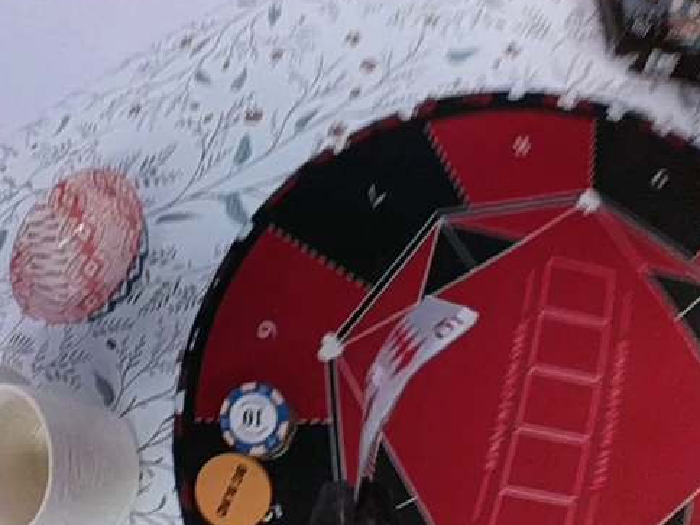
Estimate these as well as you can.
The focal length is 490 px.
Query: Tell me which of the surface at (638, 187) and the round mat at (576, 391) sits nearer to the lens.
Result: the round mat at (576, 391)
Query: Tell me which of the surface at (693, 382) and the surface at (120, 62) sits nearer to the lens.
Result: the surface at (693, 382)
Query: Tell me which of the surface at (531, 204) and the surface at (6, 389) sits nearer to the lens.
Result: the surface at (6, 389)
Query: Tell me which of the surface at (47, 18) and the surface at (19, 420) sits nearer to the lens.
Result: the surface at (19, 420)
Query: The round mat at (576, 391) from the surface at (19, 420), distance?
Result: around 0.348 m
